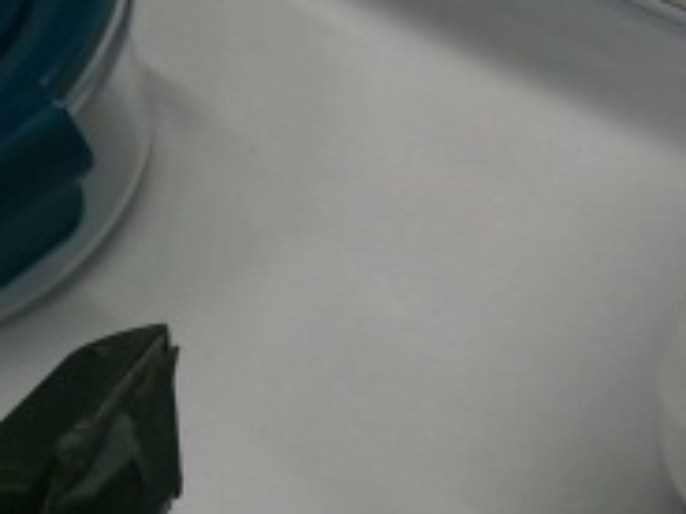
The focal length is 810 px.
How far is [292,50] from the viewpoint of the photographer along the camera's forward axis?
0.273 metres

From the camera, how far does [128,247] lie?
238mm

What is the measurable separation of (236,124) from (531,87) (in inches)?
3.57

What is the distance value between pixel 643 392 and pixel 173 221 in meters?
0.138

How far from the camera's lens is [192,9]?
29.2 centimetres

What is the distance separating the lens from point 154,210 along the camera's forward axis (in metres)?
0.244

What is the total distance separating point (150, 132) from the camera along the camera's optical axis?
262mm

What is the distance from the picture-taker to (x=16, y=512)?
6.5 centimetres

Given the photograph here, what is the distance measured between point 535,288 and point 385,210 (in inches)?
1.91

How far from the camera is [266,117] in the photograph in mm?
258

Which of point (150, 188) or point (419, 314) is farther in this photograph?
point (150, 188)

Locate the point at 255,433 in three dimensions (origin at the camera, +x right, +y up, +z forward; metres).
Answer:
(-0.021, -0.044, 0.198)

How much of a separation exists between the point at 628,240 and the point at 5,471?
0.586 feet

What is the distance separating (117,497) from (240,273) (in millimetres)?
148

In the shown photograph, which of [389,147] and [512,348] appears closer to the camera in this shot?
[512,348]

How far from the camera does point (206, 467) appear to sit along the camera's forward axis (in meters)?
0.195

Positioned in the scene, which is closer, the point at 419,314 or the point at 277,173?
the point at 419,314

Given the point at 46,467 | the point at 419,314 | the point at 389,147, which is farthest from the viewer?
the point at 389,147

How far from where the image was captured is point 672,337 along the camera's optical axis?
181 mm

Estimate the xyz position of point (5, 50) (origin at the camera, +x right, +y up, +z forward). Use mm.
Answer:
(-74, 45, 188)

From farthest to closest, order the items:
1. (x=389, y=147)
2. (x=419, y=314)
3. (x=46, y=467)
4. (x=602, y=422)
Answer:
1. (x=389, y=147)
2. (x=419, y=314)
3. (x=602, y=422)
4. (x=46, y=467)

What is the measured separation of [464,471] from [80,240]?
129 millimetres

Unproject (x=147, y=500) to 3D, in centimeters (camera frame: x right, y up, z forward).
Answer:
(-2.1, -2.6, 8.6)
